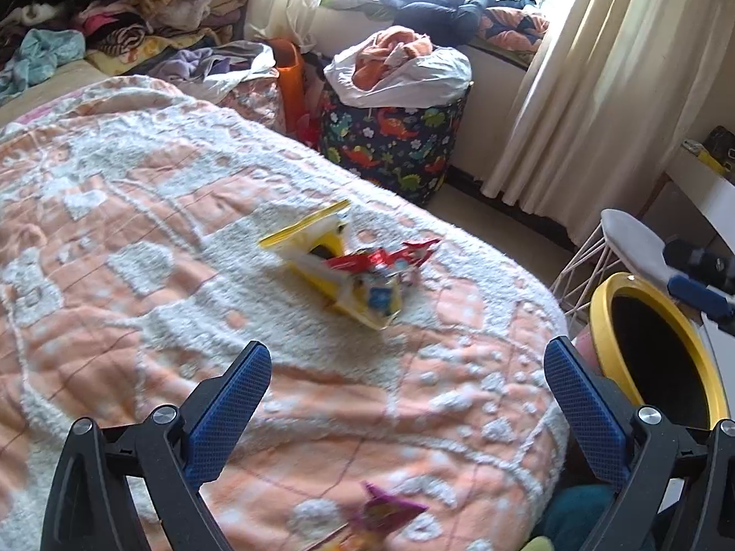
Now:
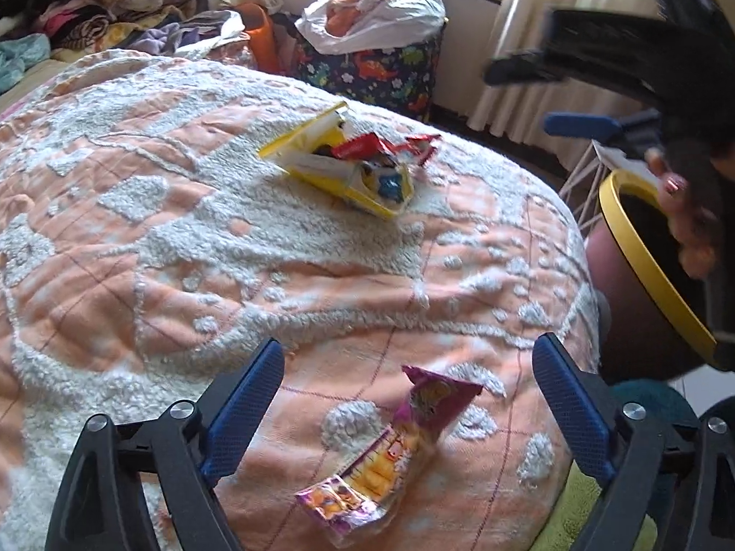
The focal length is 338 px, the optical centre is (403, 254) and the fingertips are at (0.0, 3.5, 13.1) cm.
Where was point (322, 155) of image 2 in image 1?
[320, 257]
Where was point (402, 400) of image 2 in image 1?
[360, 504]
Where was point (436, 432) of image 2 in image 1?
[384, 534]
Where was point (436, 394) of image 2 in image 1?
[385, 510]
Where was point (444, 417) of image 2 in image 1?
[390, 528]
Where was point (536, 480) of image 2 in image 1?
out of view
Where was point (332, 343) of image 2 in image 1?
[307, 445]
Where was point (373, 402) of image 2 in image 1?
[335, 501]
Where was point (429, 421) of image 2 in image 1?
[377, 527]
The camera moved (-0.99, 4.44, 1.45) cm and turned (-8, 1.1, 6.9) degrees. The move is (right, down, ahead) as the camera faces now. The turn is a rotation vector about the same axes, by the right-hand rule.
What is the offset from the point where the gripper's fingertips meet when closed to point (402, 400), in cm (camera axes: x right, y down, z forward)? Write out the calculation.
In image 1: (360, 504)
Lens distortion: too large to triangulate
Depth ≈ 14.0 cm
Right of the camera ≈ 0.0 cm
Down from the camera ≈ 6.5 cm
Offset = (right, down, depth) - fingertips = (0.0, 6.5, 14.0) - (0.0, 3.5, 13.1) = (0.0, 3.0, 0.9) cm
Is that point where the fingertips would close? no
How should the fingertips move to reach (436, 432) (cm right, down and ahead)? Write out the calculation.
In image 1: (384, 534)
Lens distortion: too large to triangulate
Depth ≈ 11.8 cm
Right of the camera ≈ 1.3 cm
Down from the camera ≈ 6.9 cm
Offset = (right, down, depth) - fingertips = (1.3, 6.9, 11.8) - (0.0, 3.5, 13.1) = (1.3, 3.4, -1.3) cm
Is that point where the fingertips would close? no
